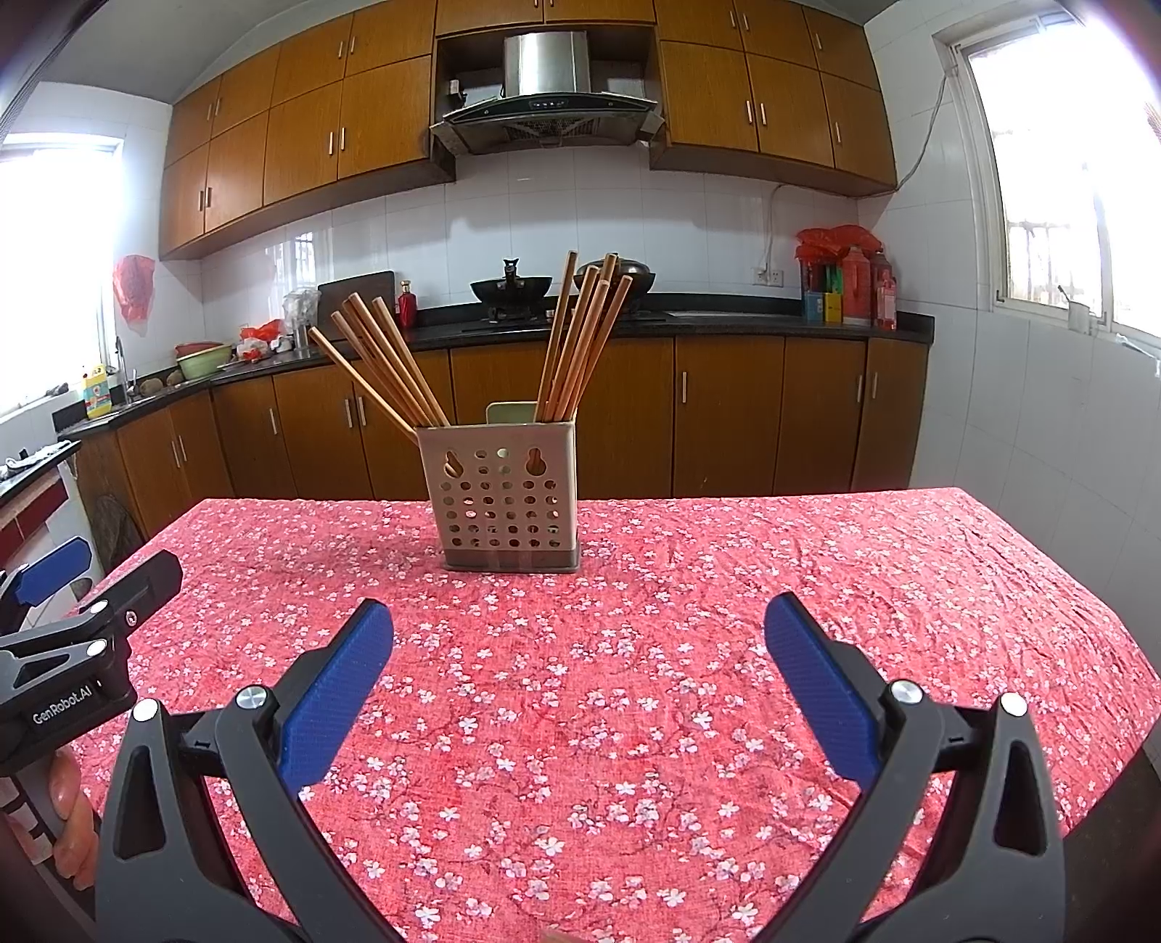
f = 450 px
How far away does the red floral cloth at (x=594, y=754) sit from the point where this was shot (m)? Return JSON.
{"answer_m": 0.220}
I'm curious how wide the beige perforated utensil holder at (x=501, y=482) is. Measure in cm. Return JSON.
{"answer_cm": 12.7}
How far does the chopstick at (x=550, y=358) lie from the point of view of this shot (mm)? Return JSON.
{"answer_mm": 316}
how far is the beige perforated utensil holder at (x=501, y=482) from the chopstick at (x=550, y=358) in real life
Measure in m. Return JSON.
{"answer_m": 0.112}
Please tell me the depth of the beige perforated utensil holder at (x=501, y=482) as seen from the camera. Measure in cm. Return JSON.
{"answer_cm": 36.5}
